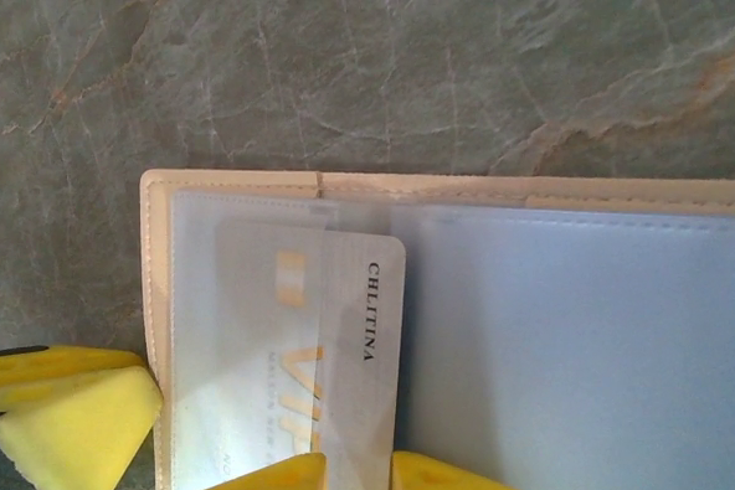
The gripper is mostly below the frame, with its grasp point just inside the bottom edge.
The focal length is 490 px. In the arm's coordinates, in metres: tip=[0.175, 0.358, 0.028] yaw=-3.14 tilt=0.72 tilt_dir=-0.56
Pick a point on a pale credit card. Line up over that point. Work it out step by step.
Pale credit card: pixel (354, 336)
Where the gripper would land: (369, 470)
Error right in the picture ≈ -0.005 m
Error up in the picture ≈ 0.026 m
Picture right, in the arm's axes = (cos(yaw), sin(yaw)) = (cos(-3.14), sin(-3.14)) = (-1.000, -0.002)
Picture up, in the arm's axes = (-sin(yaw), cos(yaw)) = (0.002, -1.000)
Move = error right × picture right + error up × picture up = -0.005 × (-1.000, -0.002) + 0.026 × (0.002, -1.000) = (0.005, -0.026) m
New position = tip + move = (0.175, 0.358) + (0.005, -0.026) = (0.180, 0.332) m
Distance to move = √(0.005² + (-0.026)²) = 0.026 m
Lined up before the move (within 0.02 m)? 0.026 ≥ 0.02, so no
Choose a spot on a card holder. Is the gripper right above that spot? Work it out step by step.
Card holder: pixel (577, 374)
Where the gripper would land: (369, 470)
Error right in the picture ≈ 0.035 m
Error up in the picture ≈ 0.023 m
Picture right, in the arm's axes = (cos(yaw), sin(yaw)) = (cos(-3.14), sin(-3.14)) = (-1.000, -0.002)
Picture up, in the arm's axes = (-sin(yaw), cos(yaw)) = (0.002, -1.000)
Move = error right × picture right + error up × picture up = 0.035 × (-1.000, -0.002) + 0.023 × (0.002, -1.000) = (-0.035, -0.023) m
New position = tip + move = (0.175, 0.358) + (-0.035, -0.023) = (0.140, 0.335) m
Distance to move = √((-0.035)² + (-0.023)²) = 0.042 m
Lined up (within 0.02 m)? 0.042 ≥ 0.02, so no
